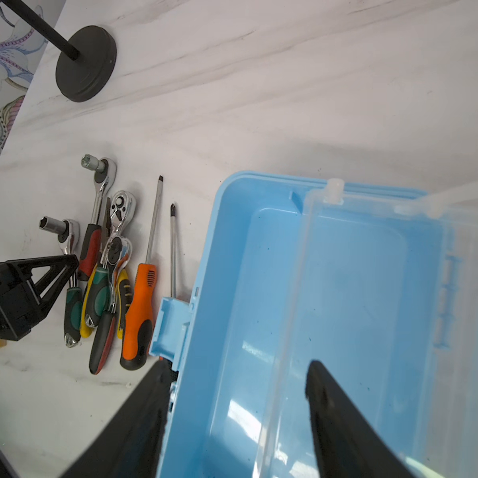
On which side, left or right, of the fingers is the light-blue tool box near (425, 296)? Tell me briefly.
Should be right.
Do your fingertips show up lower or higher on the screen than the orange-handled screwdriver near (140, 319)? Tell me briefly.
In the frame, the fingertips appear lower than the orange-handled screwdriver near (140, 319).
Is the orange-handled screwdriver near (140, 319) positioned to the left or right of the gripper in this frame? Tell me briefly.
From what I can see, left.
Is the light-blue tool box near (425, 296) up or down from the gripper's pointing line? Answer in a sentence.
In the gripper's frame, pointing straight at the light-blue tool box near (425, 296) requires the gripper to move down.
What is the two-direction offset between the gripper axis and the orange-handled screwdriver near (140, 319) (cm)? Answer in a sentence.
The gripper should go 9.6 cm left and 11.9 cm down.
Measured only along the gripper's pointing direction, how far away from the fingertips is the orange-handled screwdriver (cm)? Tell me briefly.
Around 14.7 cm forward.
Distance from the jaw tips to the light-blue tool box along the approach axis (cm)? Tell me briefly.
10.0 cm or so.
